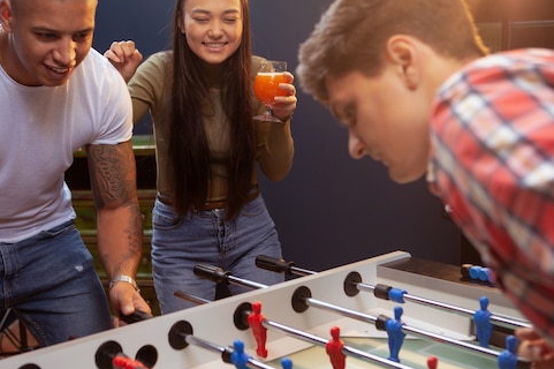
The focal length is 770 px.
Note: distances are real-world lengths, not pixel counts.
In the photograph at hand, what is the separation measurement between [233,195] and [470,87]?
1.94m

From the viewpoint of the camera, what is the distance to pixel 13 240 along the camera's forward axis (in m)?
2.21

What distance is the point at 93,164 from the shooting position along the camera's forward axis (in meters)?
2.35

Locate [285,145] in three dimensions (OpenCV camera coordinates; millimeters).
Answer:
(29, -141, 2826)

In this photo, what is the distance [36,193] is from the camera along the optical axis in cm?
224

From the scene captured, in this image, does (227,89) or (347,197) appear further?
(347,197)

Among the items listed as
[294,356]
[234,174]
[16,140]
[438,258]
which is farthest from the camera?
[438,258]

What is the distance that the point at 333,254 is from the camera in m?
4.46

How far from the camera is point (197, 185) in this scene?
266cm

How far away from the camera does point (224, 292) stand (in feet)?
9.59

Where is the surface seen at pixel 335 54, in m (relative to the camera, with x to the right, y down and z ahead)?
(0.08, -0.18, 1.09)

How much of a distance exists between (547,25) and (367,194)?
56.3 inches

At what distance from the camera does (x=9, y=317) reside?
3.31m

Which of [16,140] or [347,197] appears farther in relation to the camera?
[347,197]

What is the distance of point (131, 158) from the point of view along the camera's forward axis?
7.91 feet

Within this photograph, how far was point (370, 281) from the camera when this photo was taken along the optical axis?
6.96ft

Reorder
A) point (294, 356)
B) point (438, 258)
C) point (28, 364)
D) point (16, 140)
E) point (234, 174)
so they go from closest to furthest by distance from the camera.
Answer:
point (28, 364), point (294, 356), point (16, 140), point (234, 174), point (438, 258)

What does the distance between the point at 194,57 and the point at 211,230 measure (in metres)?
0.61

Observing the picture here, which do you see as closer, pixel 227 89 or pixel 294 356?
pixel 294 356

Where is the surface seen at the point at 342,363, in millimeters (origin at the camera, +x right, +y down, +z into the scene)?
(131, 359, 1557)

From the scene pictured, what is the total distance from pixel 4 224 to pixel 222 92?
92 centimetres

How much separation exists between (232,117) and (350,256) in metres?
1.90

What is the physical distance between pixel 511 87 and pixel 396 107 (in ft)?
0.89
